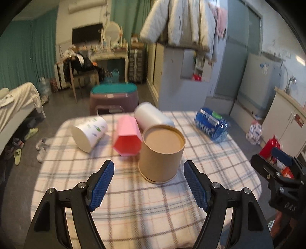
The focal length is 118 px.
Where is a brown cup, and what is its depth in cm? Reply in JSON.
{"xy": [161, 153], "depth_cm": 16.8}
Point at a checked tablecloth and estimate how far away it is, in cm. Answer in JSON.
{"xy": [133, 200], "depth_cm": 18.5}
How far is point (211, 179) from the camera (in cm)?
22.1
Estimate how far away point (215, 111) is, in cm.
149.8
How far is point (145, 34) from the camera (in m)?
0.63
